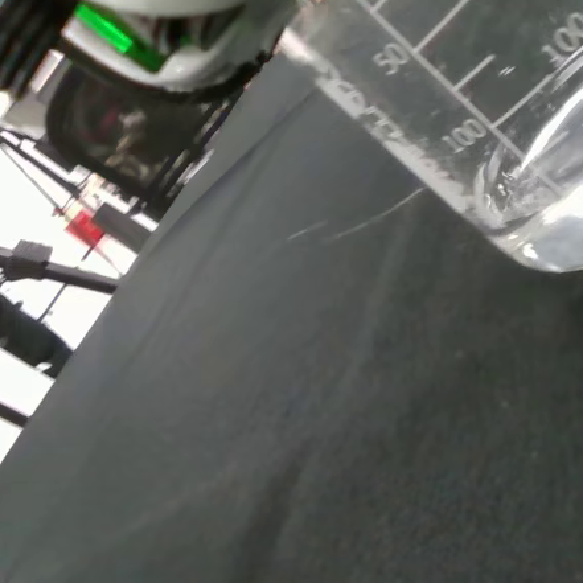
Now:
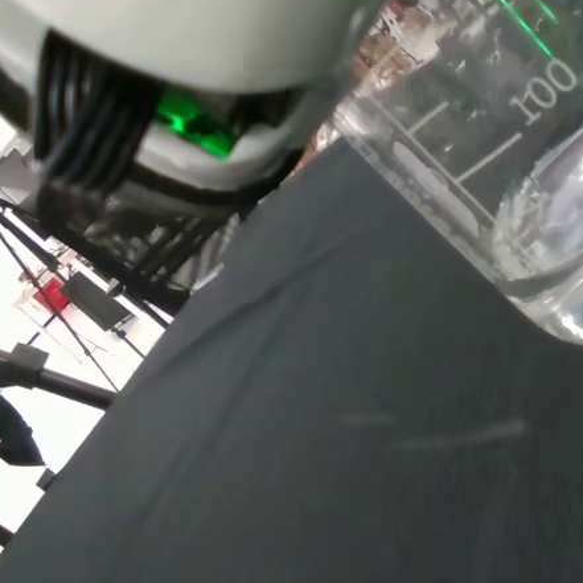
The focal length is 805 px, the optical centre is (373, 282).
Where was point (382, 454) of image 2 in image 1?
[315, 253]
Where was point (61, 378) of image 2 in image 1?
[68, 270]
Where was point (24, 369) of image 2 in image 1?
[29, 262]
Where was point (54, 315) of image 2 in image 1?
[91, 248]
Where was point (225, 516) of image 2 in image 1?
[193, 340]
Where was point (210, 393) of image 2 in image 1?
[192, 253]
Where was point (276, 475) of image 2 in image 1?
[235, 297]
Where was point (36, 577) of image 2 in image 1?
[50, 434]
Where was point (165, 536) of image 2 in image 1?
[148, 370]
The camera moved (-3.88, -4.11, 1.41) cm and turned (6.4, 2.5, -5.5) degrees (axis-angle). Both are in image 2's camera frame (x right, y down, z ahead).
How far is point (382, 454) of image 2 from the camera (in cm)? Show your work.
In image 1: (315, 253)
Lens distortion: small
Without the rotation = (315, 253) rotated by (-6.4, -2.5, 5.5) degrees = (278, 336)
Parallax in y = 336 - 454 = -118 px
Pixels from centre = 336 - 282 = 54 px
Depth = (focal length × move down - pixels from centre × move ahead) / parallax = (805 × (-4.11) - 54 × 1.41) / (-118) = (-3308.55 - 76.14) / (-118) = -3384.69 / (-118) = 28.7 cm
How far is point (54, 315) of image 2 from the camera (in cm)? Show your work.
In image 1: (91, 248)
Lens distortion: small
Without the rotation = (91, 248) rotated by (-6.4, -2.5, 5.5) degrees = (51, 309)
Parallax in y = 309 - 315 = -6 px, too small to triangulate
Depth by eye ≈ 455.4 cm
